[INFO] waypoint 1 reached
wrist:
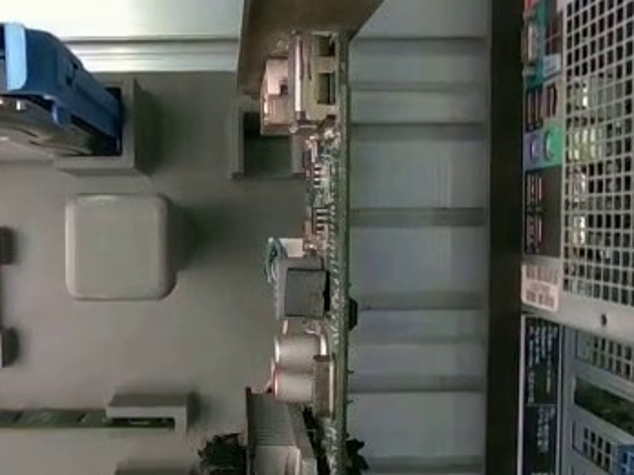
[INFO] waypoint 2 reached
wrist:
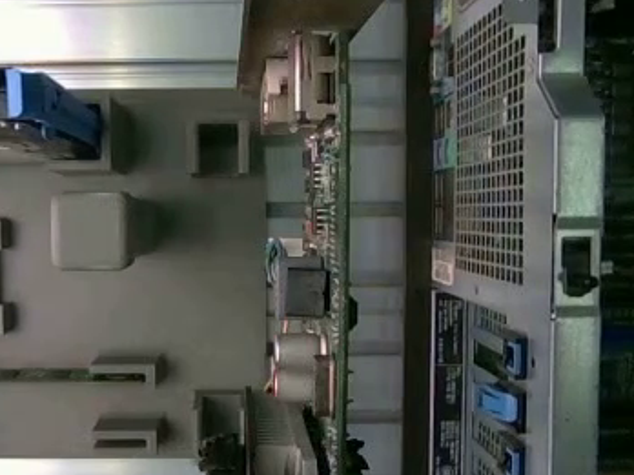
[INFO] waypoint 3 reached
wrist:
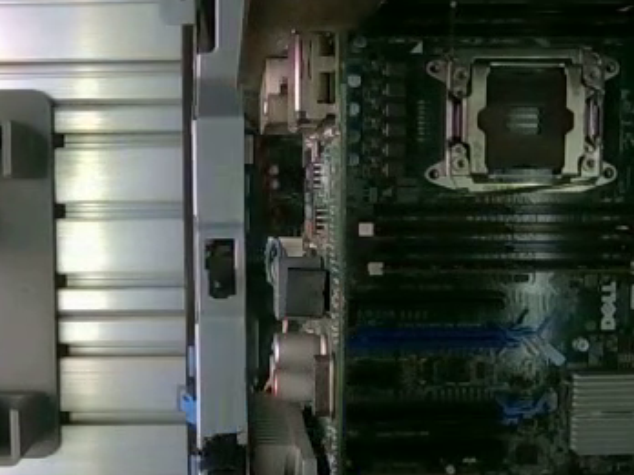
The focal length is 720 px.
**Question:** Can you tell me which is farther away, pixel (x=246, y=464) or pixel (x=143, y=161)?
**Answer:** pixel (x=143, y=161)

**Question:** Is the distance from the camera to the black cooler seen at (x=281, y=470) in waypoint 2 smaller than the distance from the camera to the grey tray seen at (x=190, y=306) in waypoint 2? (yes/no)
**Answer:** yes

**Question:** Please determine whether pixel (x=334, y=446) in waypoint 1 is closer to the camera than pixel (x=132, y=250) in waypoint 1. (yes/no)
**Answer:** yes

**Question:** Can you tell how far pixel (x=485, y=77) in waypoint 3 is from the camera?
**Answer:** 15.3 inches

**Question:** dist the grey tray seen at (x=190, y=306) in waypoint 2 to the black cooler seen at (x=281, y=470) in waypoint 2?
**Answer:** 11.0 inches

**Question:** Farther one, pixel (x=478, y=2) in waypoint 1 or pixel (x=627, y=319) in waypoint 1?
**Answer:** pixel (x=478, y=2) in waypoint 1

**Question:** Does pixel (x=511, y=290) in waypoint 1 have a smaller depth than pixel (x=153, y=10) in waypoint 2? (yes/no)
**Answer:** yes

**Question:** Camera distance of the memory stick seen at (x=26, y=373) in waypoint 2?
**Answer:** 14.8 inches

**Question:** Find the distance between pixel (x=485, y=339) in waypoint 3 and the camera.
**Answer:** 15.7 inches

